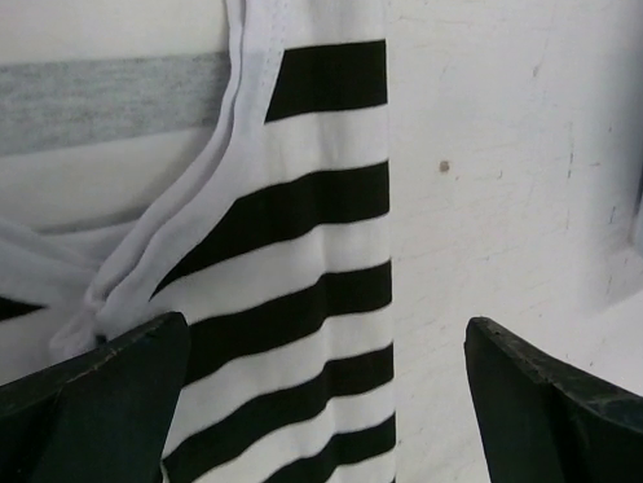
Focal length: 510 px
- farther one between the point at (x=277, y=455) and the point at (x=509, y=470): The point at (x=277, y=455).
- closer to camera (the point at (x=188, y=324) vs the point at (x=480, y=149)): The point at (x=188, y=324).
- farthest of the point at (x=317, y=352) and the point at (x=340, y=93): The point at (x=317, y=352).
- the point at (x=250, y=409) depth value: 18.4 centimeters.
